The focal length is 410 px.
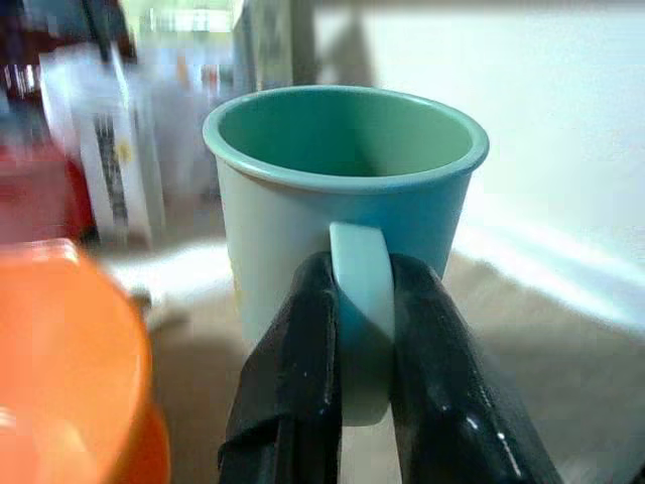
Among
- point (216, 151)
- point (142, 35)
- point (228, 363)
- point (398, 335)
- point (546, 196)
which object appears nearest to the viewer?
point (398, 335)

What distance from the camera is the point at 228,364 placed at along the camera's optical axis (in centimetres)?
21.5

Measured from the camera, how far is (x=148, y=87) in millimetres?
298

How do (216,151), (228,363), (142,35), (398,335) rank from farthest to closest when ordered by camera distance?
(142,35) → (228,363) → (216,151) → (398,335)

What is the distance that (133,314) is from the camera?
0.530ft

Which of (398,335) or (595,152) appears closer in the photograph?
(398,335)

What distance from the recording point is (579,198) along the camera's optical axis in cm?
25.9

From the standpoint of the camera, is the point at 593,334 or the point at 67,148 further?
the point at 67,148

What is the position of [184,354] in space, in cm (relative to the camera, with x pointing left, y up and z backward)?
(7.6, -6.2, -22.1)

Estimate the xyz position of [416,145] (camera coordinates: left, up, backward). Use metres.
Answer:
(-0.035, 0.036, -0.153)

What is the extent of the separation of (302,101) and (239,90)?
214mm

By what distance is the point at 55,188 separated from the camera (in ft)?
0.97

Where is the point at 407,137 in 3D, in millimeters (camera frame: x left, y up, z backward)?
(-32, 39, -155)

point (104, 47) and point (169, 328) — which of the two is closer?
point (169, 328)

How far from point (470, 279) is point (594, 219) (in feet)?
0.28

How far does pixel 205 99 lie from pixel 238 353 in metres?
0.22

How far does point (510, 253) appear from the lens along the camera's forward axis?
11.58 inches

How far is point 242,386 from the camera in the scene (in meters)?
0.07

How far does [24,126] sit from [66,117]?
10.1cm

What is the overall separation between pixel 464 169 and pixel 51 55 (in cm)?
37.9

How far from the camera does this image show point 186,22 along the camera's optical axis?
0.33m

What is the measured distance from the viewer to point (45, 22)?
13.65 inches

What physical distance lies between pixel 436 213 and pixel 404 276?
0.03 m
